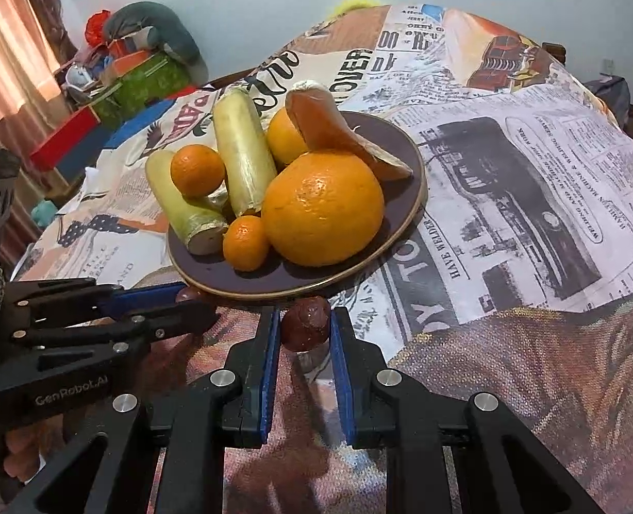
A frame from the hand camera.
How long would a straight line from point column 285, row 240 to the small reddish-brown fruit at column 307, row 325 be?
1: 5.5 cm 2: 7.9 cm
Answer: 1
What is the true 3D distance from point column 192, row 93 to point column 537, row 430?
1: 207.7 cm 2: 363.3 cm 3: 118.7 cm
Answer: 3
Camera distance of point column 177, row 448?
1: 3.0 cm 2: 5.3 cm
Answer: 2
